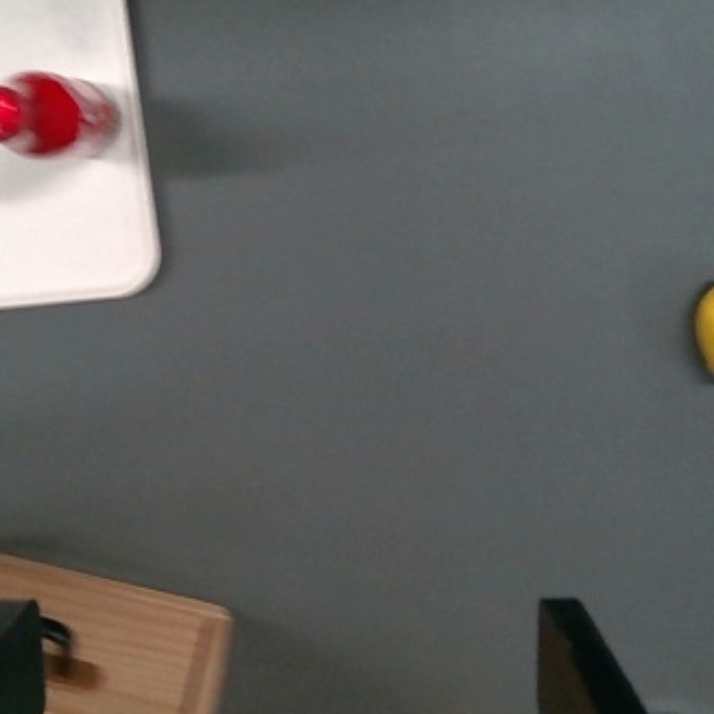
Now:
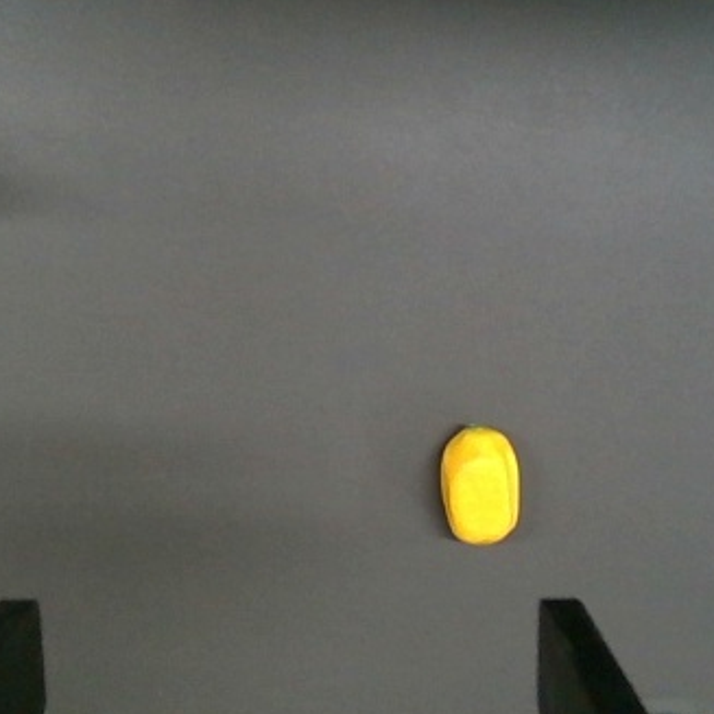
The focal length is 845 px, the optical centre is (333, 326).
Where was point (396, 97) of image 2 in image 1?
out of view
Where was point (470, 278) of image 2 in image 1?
[702, 146]
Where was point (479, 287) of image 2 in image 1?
[710, 152]
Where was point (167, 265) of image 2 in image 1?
[426, 186]
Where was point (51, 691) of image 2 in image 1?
[375, 587]
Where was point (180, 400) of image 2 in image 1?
[455, 307]
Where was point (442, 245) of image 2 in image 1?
[672, 120]
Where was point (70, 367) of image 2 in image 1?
[351, 297]
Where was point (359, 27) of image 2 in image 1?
out of view
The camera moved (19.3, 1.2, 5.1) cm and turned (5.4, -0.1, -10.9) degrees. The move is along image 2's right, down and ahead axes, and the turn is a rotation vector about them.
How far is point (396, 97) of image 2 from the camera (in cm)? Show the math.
Same point in image 1: out of view, so can't triangulate
Depth ~ 55.2 cm
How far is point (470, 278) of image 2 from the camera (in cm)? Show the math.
Same point in image 1: (702, 146)
Lens distortion: small
Corrected for the turn = (702, 146) rotated by (-5.4, 0.1, 10.9) degrees = (719, 299)
Disparity in x = 719 - 470 = 249 px
Pixels from centre = 719 - 333 = 386 px
Depth = (focal length * move right - pixels from centre * move ahead) / disparity = (845 * 19.3 - 386 * 5.1) / 249 = (16308.5 - 1968.6) / 249 = 14339.9 / 249 = 57.6 cm
